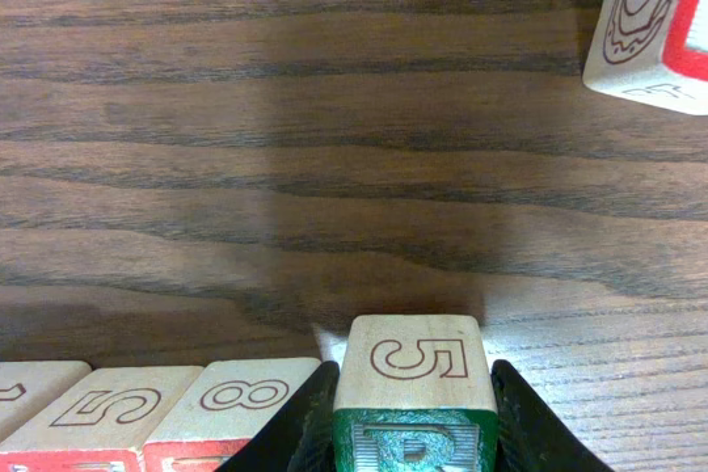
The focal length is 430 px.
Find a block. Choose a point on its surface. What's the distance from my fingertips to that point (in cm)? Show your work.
Where the fingertips would meet: at (402, 387), depth ≈ 9.5 cm
Block: at (413, 400), depth ≈ 7.5 cm
Ahead = object depth - fingertip depth = 7.5 - 9.5 = -2.0 cm
Right of the fingertips ≈ 0.2 cm
Down from the fingertips ≈ -0.5 cm
Distance = √(ahead² + right² + down²) = √((-2.0)² + 0.2² + (-0.5)²) = 2.1 cm
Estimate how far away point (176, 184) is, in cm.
9.9
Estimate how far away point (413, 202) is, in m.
0.101
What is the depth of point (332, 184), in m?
0.099
